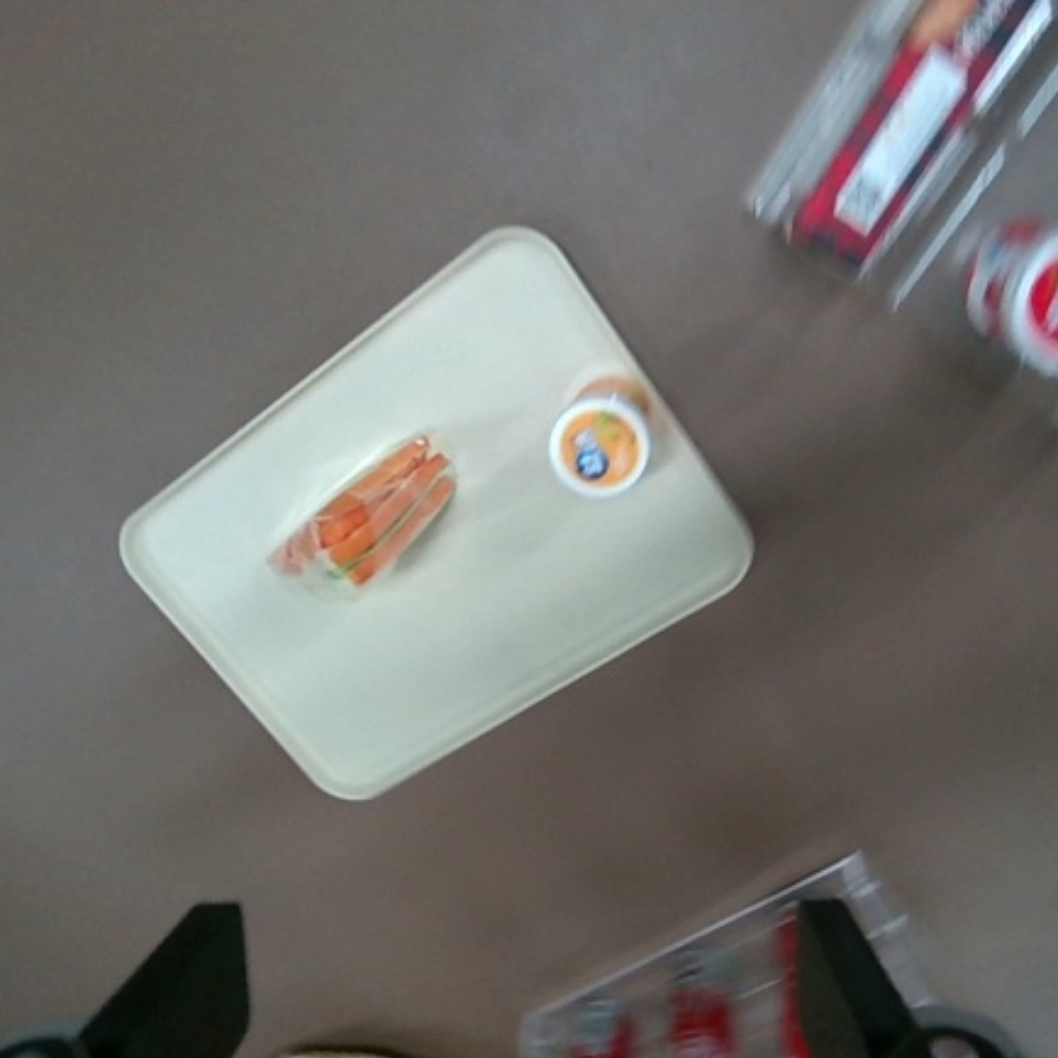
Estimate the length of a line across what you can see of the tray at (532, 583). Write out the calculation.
Physical size ~ 26.8 cm
Edges: (314, 374), (562, 687)
Size in pixels = sqrt((562 - 314)**2 + (687 - 374)**2) = 399 px
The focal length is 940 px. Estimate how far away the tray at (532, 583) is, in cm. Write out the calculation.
Depth = focal length * physical size / size in pixels = 940 * 26.8 / 399 = 63.1 cm
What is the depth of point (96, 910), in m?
0.807
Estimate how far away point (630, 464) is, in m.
0.515
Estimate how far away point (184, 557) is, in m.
0.661
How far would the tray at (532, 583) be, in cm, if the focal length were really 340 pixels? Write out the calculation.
Depth = focal length * physical size / size in pixels = 340 * 26.8 / 399 = 22.8 cm
